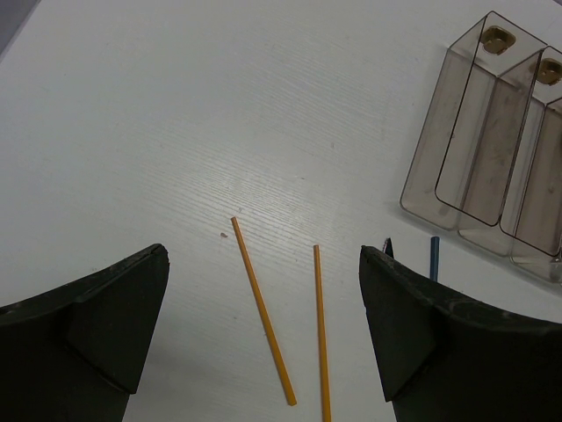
What is the Euclidean distance from the gripper fingertips to the thin blue-grey stick at (x=434, y=265)? No need to be exact.
Answer:
30 cm
